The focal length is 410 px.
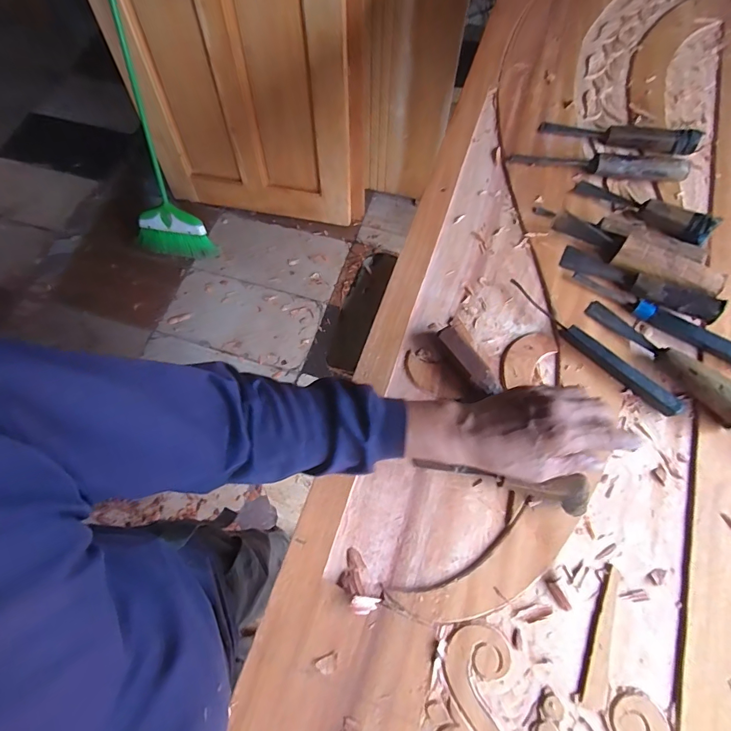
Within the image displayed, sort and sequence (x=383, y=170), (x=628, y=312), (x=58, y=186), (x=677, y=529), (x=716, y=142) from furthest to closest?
(x=58, y=186), (x=383, y=170), (x=716, y=142), (x=628, y=312), (x=677, y=529)

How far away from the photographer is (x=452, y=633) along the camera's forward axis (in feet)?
1.339

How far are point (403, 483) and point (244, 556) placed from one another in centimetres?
26.7

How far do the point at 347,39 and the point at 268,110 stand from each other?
35.1 centimetres

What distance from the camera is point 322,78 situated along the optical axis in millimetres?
1299

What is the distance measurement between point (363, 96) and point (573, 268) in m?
1.148

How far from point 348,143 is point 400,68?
0.921 ft

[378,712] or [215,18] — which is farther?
[215,18]

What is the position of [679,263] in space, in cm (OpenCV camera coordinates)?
(40.0, -13.0, 51.8)

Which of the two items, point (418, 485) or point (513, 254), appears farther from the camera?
point (513, 254)

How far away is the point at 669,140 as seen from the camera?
23.65 inches

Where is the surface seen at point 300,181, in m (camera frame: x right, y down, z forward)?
(-0.251, -0.714, 1.578)

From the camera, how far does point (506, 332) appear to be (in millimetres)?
530

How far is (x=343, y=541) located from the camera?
0.444 metres

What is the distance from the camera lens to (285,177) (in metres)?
1.582

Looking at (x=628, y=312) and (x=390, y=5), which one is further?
(x=390, y=5)

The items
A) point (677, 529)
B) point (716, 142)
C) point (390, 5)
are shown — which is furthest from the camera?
point (390, 5)

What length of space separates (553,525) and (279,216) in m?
1.591

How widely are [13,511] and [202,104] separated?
1.618 m

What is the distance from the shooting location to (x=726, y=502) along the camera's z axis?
44.6 cm

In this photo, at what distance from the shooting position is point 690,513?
1.460ft

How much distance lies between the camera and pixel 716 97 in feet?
2.187

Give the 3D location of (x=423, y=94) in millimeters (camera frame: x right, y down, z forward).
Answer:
(190, -889, 1333)
